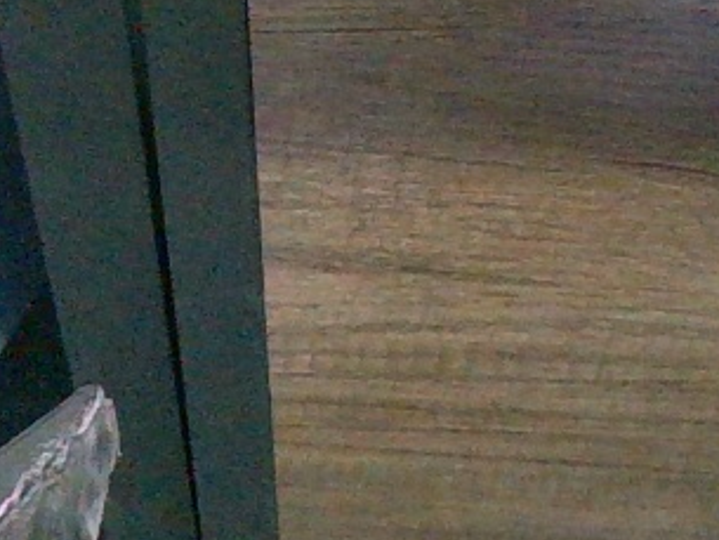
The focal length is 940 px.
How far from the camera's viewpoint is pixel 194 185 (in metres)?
0.255

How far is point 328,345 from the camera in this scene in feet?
0.960

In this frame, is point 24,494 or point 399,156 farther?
point 399,156

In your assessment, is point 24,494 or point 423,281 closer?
point 24,494

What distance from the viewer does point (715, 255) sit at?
0.866 feet

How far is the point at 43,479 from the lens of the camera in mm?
85

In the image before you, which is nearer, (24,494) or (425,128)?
(24,494)

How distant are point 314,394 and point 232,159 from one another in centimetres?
9.0

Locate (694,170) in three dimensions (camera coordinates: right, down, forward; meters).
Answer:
(0.091, -0.027, 0.249)

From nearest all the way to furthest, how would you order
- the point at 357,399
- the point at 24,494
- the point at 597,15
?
the point at 24,494 → the point at 597,15 → the point at 357,399

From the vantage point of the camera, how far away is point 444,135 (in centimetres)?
24.8

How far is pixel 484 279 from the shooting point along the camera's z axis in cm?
27.5

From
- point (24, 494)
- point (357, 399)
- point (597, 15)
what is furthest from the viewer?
point (357, 399)

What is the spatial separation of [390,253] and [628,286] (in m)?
0.071

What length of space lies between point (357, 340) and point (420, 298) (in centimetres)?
2.5

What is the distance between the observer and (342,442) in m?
0.316

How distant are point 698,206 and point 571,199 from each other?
35 millimetres

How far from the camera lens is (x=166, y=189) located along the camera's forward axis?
256mm

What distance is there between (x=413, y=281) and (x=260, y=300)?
45mm

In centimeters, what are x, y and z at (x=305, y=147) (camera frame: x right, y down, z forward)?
(-1.4, -3.3, 25.2)

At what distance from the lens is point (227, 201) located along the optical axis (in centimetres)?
25.8

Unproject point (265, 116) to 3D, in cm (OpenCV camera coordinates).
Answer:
(-2.5, -4.0, 24.7)
